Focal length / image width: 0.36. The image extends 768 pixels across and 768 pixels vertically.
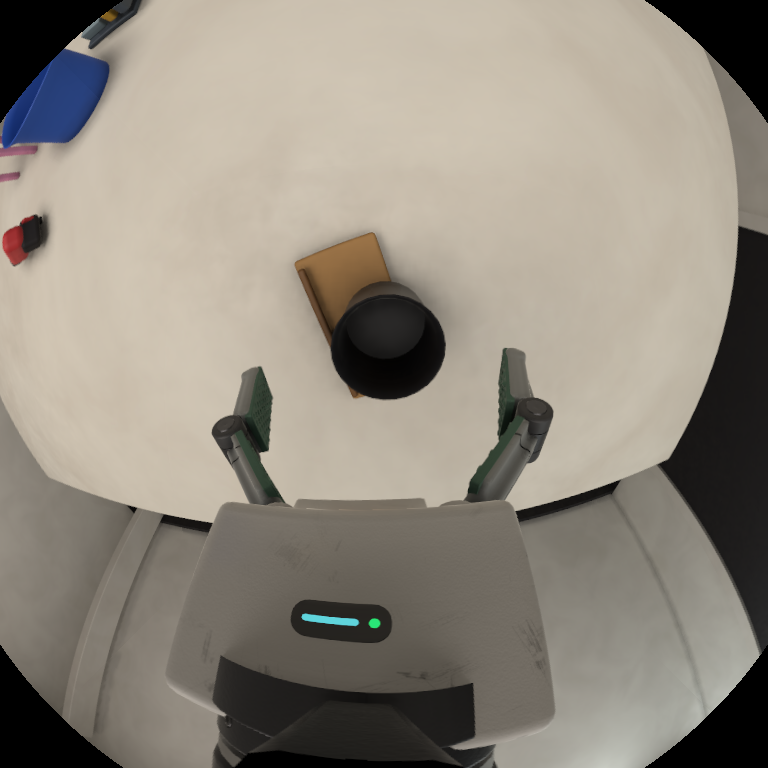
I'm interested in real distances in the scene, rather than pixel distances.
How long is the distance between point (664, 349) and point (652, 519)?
80.46 inches

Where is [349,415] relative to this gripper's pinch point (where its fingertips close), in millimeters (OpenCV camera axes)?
(-44, 48, 216)

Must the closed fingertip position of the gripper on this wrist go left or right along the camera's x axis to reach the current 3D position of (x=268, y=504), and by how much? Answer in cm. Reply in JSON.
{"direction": "left", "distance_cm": 3.3}

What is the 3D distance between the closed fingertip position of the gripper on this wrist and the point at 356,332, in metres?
0.152

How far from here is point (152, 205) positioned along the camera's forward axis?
21.2 centimetres

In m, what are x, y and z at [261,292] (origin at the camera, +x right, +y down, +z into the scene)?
(-0.139, -0.104, 0.286)

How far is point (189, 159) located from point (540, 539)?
2.435 meters

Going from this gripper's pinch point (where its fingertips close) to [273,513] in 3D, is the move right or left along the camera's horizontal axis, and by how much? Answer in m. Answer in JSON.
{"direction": "left", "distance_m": 0.025}

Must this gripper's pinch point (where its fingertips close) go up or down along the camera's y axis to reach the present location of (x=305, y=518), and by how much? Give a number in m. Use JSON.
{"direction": "down", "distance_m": 0.037}

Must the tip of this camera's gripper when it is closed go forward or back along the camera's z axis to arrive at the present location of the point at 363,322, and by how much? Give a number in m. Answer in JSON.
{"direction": "forward", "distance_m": 0.135}

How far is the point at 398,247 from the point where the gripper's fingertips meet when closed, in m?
0.176

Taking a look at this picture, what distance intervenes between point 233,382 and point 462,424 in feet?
1.071

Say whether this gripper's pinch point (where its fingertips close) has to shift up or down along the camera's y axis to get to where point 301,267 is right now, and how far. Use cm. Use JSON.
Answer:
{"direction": "up", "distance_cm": 11.5}

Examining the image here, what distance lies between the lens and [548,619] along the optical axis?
1.088 m

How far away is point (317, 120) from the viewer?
0.190 metres

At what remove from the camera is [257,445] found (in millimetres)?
127

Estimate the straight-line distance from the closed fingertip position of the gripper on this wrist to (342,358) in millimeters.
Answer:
97

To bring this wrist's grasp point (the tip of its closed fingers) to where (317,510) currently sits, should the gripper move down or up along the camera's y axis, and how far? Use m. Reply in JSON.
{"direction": "down", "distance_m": 0.036}

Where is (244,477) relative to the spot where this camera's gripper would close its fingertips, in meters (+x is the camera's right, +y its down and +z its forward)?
(-0.051, 0.042, -0.064)

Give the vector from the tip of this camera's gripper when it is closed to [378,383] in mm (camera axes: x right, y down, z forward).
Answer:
(-3, 5, 108)
